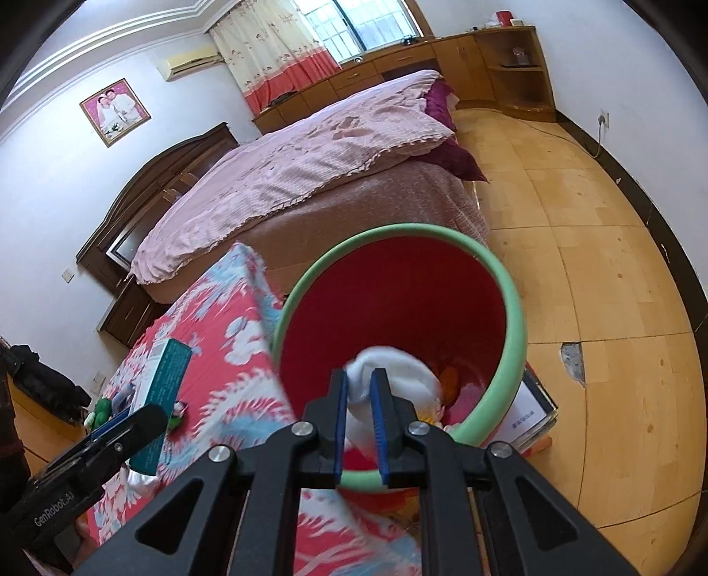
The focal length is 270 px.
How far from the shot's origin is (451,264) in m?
0.258

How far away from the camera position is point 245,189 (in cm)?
87.5

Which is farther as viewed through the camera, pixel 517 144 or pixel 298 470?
pixel 517 144

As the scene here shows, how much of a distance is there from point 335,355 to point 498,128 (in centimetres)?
207.2

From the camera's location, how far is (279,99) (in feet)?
7.890

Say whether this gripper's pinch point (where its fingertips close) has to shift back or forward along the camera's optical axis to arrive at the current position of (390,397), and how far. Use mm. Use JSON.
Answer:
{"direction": "back", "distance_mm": 31}

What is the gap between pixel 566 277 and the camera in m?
0.670

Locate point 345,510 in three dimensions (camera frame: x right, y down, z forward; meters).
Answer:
(-0.005, 0.117, 0.125)

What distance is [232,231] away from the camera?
82.3 cm

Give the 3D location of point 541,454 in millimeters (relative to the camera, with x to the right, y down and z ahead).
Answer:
(429, 337, 449)

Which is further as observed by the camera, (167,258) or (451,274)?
(167,258)

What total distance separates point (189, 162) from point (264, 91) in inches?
54.49

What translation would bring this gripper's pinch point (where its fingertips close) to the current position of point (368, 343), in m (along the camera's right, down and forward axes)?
(0.018, 0.013, 0.247)

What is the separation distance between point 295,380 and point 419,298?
0.178 metres

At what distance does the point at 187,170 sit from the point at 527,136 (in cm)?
279.9

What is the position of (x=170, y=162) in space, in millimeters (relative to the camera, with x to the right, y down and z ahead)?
(-1705, -1340, 1807)

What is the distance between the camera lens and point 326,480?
2.61 inches

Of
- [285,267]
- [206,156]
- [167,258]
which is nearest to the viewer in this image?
[285,267]

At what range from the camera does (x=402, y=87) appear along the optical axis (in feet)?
3.348

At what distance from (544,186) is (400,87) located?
34.68 inches

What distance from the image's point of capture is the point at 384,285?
1.062ft

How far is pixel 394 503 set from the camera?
246 millimetres

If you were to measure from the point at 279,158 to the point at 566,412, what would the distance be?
1399 mm

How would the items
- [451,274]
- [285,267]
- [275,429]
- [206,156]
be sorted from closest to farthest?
[275,429]
[451,274]
[285,267]
[206,156]

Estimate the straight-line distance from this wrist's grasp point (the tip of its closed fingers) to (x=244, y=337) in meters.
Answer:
0.159

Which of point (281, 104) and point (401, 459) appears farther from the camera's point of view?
point (281, 104)

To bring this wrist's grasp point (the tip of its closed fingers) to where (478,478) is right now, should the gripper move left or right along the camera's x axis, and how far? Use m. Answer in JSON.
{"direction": "right", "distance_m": 0.035}
